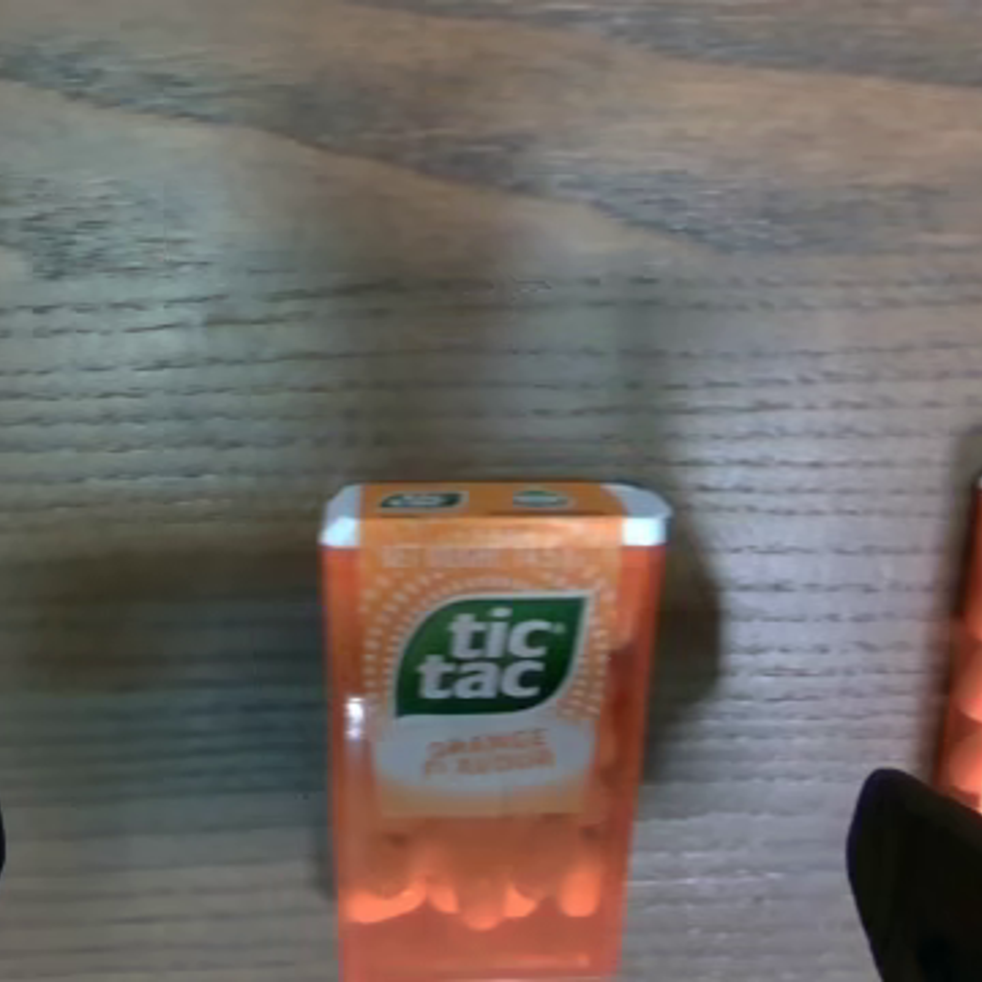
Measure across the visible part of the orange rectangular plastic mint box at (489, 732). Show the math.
True span ≈ 3.6 cm
Edges: (331, 732), (642, 732)
Apparent span = 642 − 331 = 311 px
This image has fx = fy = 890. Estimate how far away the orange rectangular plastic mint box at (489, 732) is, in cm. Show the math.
Depth = focal length × true span / apparent span = 890 × 3.6 / 311 = 10.3 cm
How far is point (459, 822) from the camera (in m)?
0.105
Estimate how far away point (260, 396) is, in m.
0.104
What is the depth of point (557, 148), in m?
0.098
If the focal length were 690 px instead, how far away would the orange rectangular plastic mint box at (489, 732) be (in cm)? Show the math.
Depth = focal length × true span / apparent span = 690 × 3.6 / 311 = 8.0 cm
